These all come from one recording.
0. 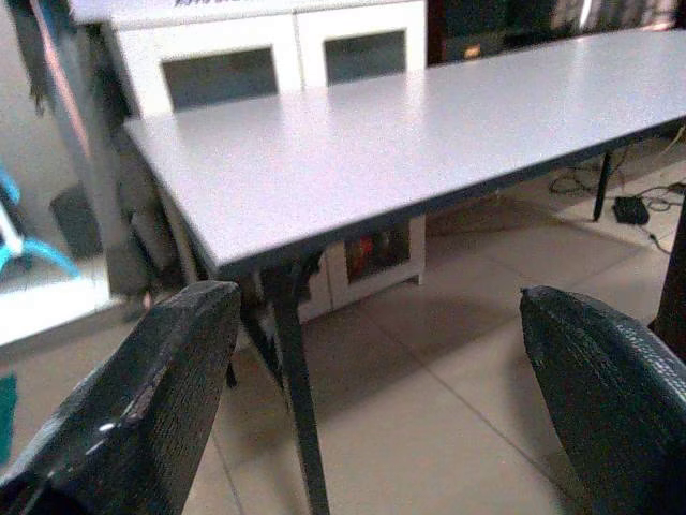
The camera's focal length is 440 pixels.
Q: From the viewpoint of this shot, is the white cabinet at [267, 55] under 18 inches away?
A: no
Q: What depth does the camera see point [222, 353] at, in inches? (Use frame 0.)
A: about 3.5 inches
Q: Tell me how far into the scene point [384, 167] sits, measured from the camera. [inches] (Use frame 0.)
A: about 18.0 inches
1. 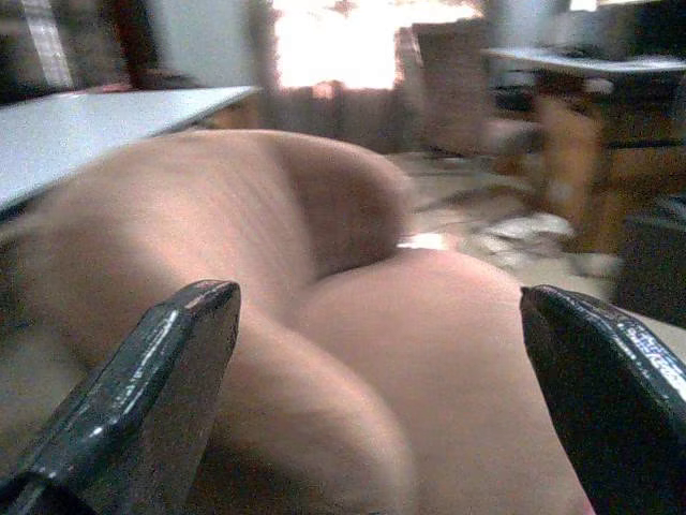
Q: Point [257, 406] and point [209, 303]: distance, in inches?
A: about 11.9 inches
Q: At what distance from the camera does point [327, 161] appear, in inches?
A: about 34.3 inches
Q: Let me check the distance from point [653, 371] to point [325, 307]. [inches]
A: about 29.6 inches
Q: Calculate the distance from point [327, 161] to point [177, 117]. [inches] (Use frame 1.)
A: about 13.5 inches
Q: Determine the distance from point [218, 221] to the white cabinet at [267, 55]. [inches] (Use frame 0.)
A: about 25.9 inches
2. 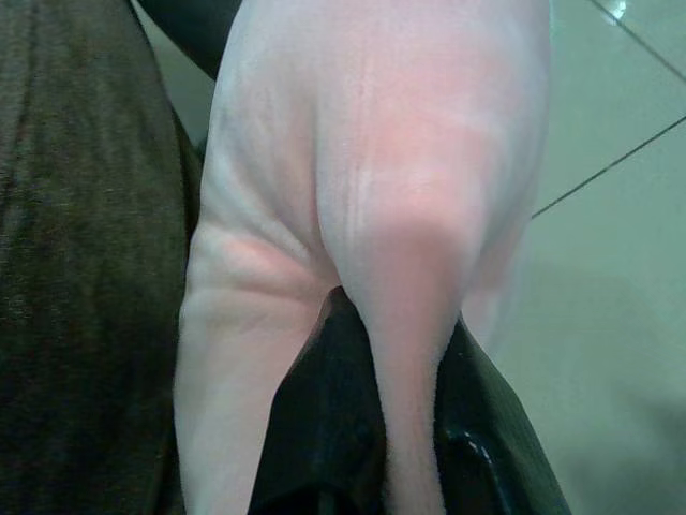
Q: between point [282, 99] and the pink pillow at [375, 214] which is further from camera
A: point [282, 99]
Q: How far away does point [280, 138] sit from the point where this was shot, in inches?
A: about 3.9 inches
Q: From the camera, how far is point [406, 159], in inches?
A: about 3.1 inches
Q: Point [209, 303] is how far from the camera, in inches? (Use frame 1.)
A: about 3.4 inches
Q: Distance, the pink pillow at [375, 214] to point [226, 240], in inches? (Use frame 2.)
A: about 2.7 inches
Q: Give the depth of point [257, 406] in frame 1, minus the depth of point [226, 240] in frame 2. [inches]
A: 9.2 inches
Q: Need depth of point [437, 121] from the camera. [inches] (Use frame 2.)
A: about 3.3 inches
